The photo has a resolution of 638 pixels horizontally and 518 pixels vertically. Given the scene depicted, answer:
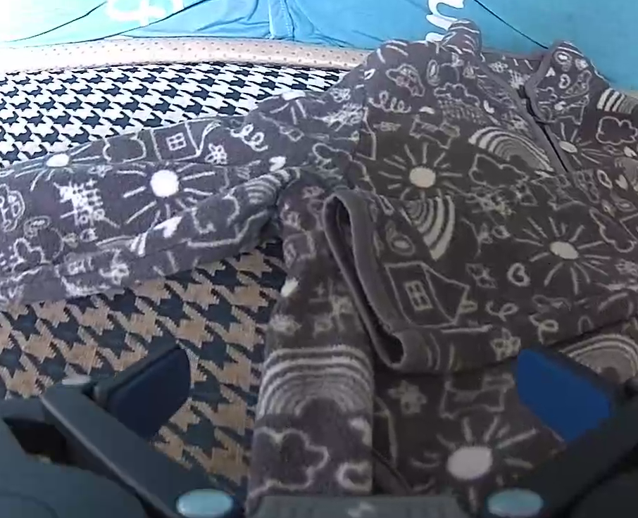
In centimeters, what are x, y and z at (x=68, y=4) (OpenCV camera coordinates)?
(-24.5, -23.7, 41.8)

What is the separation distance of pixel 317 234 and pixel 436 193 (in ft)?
0.310

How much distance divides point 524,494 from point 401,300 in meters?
0.172

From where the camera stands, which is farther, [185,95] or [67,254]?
[185,95]

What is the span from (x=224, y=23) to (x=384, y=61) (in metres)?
0.178

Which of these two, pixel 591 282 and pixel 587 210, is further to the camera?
pixel 587 210

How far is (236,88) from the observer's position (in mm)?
394

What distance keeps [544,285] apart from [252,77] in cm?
28.3

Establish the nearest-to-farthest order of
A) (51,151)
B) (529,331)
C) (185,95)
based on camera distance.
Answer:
(529,331), (51,151), (185,95)

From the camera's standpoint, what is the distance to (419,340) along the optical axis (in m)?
0.207

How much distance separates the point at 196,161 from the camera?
31.7cm

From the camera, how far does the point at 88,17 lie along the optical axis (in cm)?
42.6

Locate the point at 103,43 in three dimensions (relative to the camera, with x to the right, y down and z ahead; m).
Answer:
(-0.202, -0.194, 0.426)

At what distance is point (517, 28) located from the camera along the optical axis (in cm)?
44.2

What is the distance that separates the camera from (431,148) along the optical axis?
317 millimetres

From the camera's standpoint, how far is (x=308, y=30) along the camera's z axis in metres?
0.443

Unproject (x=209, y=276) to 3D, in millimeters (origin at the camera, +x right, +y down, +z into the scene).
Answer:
(-56, 9, 266)

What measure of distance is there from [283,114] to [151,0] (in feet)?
0.696

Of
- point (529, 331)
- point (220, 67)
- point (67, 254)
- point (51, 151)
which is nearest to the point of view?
point (529, 331)

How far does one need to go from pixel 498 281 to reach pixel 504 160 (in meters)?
0.110

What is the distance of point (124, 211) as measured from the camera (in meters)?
0.282

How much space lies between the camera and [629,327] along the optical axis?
226mm

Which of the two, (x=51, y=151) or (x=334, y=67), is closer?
(x=51, y=151)
